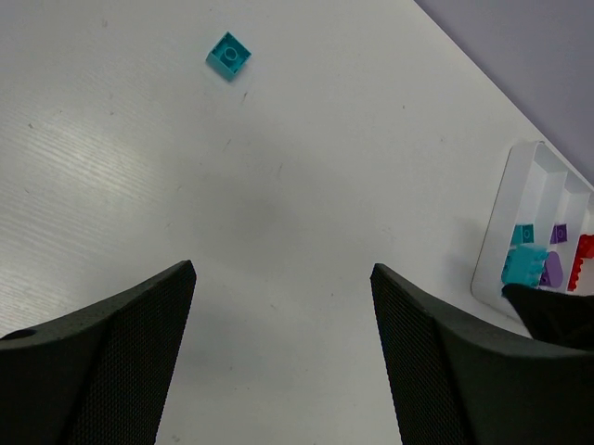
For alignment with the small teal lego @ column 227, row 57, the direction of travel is left.
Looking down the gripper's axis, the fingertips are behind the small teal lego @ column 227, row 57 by 27.3 cm.
